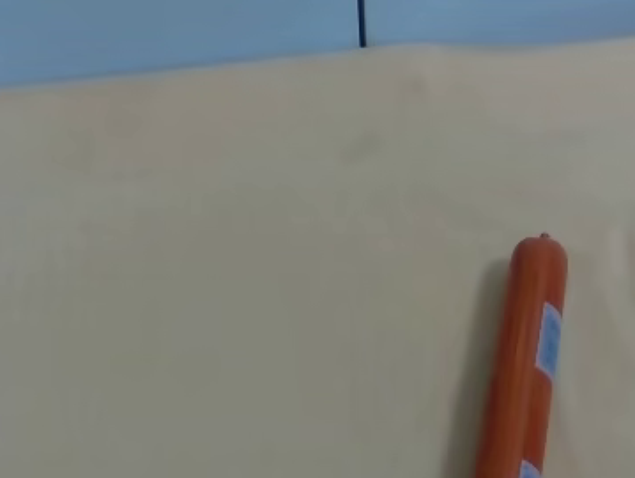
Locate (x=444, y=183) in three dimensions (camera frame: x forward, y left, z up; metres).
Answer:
(0.595, -0.070, 0.031)

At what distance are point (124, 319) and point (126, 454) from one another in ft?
0.270

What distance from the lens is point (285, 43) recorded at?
701mm

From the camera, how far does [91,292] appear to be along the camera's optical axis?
54.8cm

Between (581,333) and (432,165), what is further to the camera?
(432,165)

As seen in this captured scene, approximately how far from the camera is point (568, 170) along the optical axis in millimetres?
596

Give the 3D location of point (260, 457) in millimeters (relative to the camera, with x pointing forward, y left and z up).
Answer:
(465, 25, -95)

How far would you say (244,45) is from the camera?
2.291ft

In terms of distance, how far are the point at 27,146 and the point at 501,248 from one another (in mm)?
285

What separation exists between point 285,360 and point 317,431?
0.045 metres

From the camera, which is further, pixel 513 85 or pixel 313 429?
pixel 513 85

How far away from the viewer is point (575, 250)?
549 millimetres

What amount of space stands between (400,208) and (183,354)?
148 millimetres

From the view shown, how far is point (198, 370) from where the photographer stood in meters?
0.504

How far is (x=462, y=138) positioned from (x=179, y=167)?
163 millimetres

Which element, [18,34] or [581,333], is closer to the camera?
[581,333]

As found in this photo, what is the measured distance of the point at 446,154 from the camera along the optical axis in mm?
613

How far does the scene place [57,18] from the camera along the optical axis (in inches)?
26.37

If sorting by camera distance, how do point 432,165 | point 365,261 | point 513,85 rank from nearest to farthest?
1. point 365,261
2. point 432,165
3. point 513,85

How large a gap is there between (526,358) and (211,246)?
185 mm

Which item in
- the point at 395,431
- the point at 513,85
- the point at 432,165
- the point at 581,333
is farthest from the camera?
the point at 513,85

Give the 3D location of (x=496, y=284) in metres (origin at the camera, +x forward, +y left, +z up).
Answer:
(0.534, -0.089, -0.022)

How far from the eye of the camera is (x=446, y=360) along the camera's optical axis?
499 millimetres
